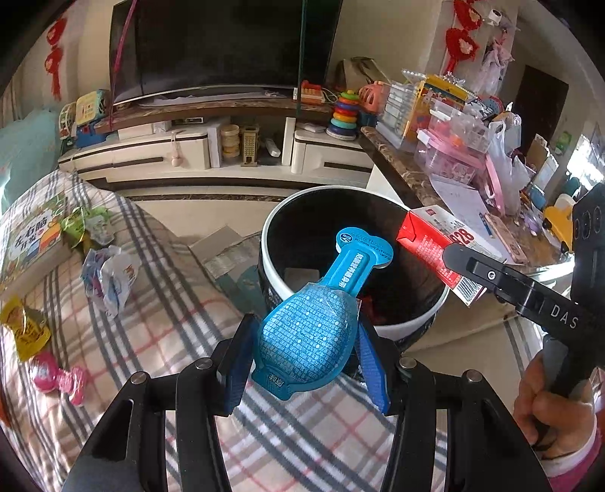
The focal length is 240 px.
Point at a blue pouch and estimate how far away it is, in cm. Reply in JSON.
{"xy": [303, 344], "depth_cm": 9.7}
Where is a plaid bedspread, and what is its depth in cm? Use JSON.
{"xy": [324, 439], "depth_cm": 13.1}
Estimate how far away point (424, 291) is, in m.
0.259
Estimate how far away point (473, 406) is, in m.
0.048
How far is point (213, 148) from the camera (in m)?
0.962
